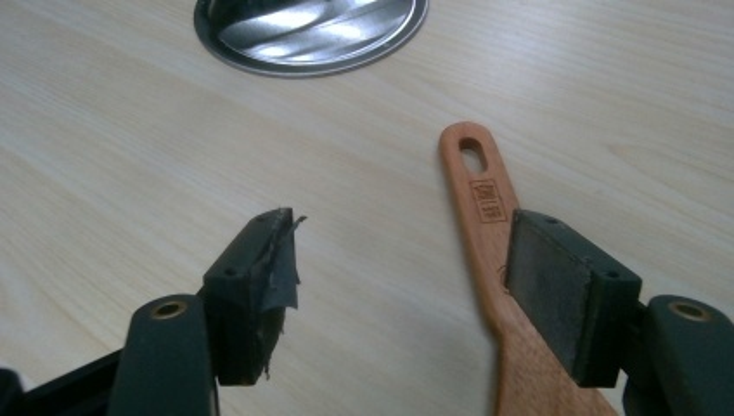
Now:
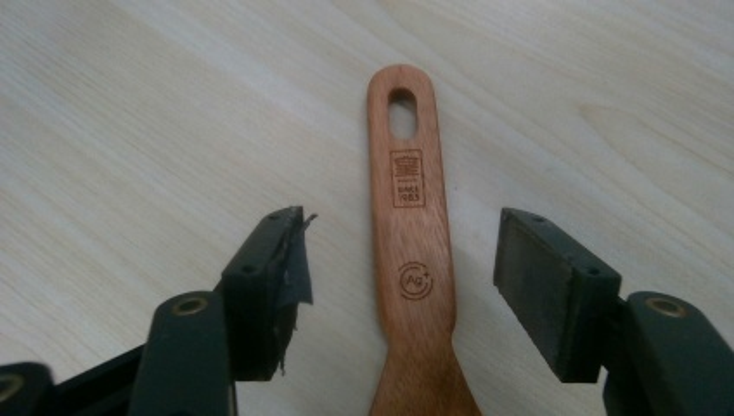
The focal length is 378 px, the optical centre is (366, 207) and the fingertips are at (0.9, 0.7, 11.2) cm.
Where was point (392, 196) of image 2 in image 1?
[478, 215]
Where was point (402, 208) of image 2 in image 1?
[489, 223]
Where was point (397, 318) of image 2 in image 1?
[504, 311]
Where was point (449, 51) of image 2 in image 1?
[496, 113]
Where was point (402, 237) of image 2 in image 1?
[494, 245]
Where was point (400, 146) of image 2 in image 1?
[477, 178]
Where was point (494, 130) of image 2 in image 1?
[546, 166]
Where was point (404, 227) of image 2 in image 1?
[494, 238]
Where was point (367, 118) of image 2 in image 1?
[442, 161]
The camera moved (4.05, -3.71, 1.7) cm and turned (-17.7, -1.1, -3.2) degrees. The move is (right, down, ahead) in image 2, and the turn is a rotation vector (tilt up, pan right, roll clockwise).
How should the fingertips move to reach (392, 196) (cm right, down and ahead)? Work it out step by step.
Match in image 1: (478, 215)
Lens distortion: small
With the camera's turn undone = (478, 215) rotated by (17.7, 1.1, 3.2) degrees = (493, 102)
Shift in x = 493 - 392 = 101 px
Pixels from centre = 493 - 366 = 127 px
Depth = (focal length * move right - pixels from centre * move ahead) / shift = (378 * 4.05 - 127 * 1.7) / 101 = (1530.9 - 215.9) / 101 = 1315 / 101 = 13.0 cm
Right of the camera = (x - centre x) * depth / focal length = (392 - 366) * 13.0 / 378 = 0.9 cm
Down from the camera = (y - centre y) * depth / focal length = (196 - 207) * 13.0 / 378 = -0.4 cm
Offset = (right, down, depth) - fingertips = (0.9, -0.4, 13.0) - (0.9, 0.7, 11.2) = (0.0, -1.1, 1.8) cm
Is that point where the fingertips would close? no
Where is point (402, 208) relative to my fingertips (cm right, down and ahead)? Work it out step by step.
Match in image 1: (489, 223)
Lens distortion: small
With the camera's turn undone = (489, 223) rotated by (17.7, 1.1, 3.2) degrees = (504, 111)
Shift in x = 504 - 402 = 102 px
Pixels from centre = 504 - 366 = 138 px
Depth = (focal length * move right - pixels from centre * move ahead) / shift = (378 * 4.05 - 138 * 1.7) / 102 = (1530.9 - 234.6) / 102 = 1296.3 / 102 = 12.7 cm
Right of the camera = (x - centre x) * depth / focal length = (402 - 366) * 12.7 / 378 = 1.2 cm
Down from the camera = (y - centre y) * depth / focal length = (208 - 207) * 12.7 / 378 = 0.0 cm
Offset = (right, down, depth) - fingertips = (1.2, 0.0, 12.7) - (0.9, 0.7, 11.2) = (0.3, -0.7, 1.5) cm
Is that point where the fingertips would close? no
